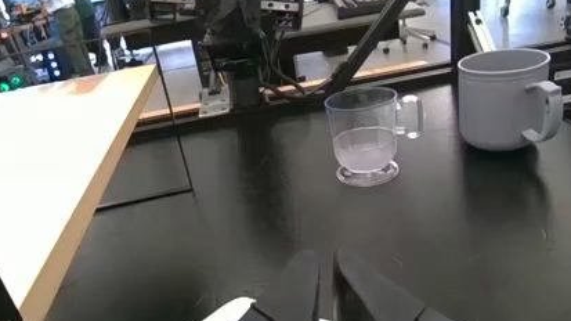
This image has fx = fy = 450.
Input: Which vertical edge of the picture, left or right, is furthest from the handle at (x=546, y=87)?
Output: left
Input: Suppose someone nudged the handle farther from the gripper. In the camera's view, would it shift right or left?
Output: right
